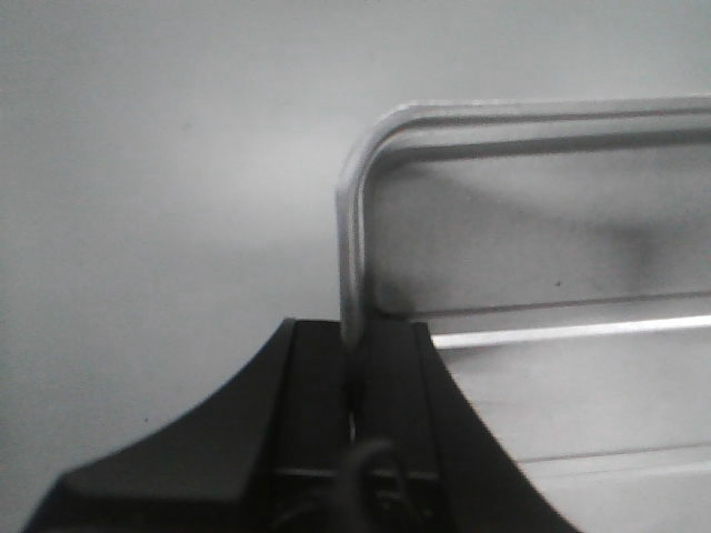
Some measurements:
| the tray at pixel [532, 255] vs point [253, 472] nearer camera | Point [253, 472]. |
| point [670, 163] distance from the tray at pixel [532, 255] | 4.7cm. |
| camera range to point [547, 313] | 17.0cm. |
| depth of point [646, 242] | 16.7cm. |
